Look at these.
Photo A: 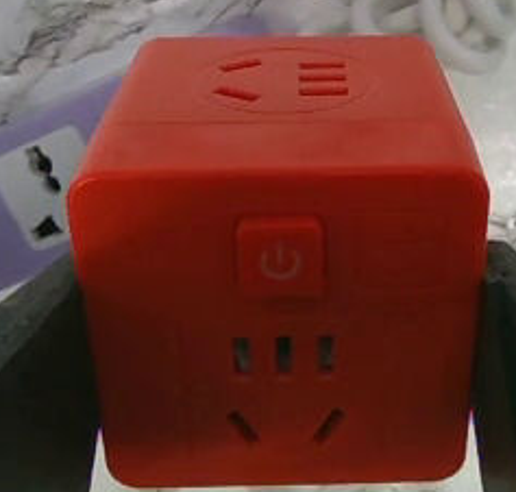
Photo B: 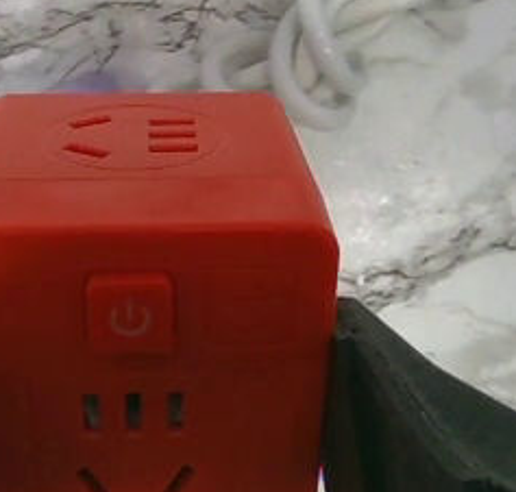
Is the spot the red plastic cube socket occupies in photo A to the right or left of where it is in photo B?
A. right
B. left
A
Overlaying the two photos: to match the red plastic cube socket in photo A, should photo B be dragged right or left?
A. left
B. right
B
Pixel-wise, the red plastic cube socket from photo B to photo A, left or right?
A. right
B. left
A
